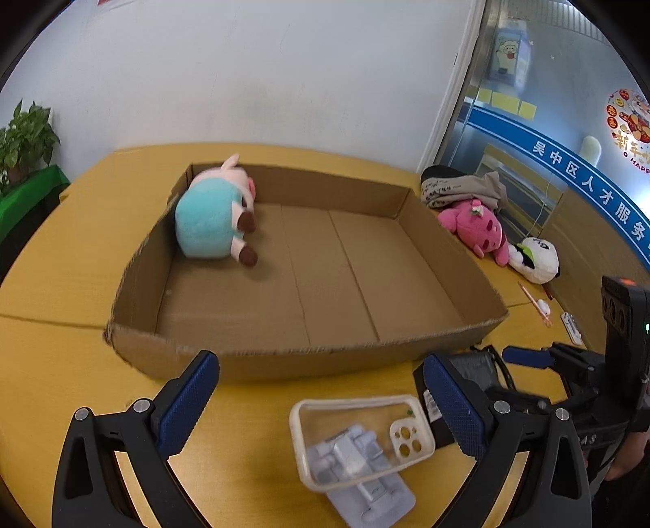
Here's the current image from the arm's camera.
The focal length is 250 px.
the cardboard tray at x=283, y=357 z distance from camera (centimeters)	16.7
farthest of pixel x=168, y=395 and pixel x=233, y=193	pixel x=233, y=193
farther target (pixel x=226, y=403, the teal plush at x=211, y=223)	teal plush at x=211, y=223
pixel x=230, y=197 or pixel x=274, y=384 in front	pixel x=274, y=384
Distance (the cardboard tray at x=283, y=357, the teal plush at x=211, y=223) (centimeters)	17.6
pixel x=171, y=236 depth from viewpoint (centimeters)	27.6
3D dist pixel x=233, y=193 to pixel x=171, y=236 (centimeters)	9.9
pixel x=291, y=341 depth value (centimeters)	25.9
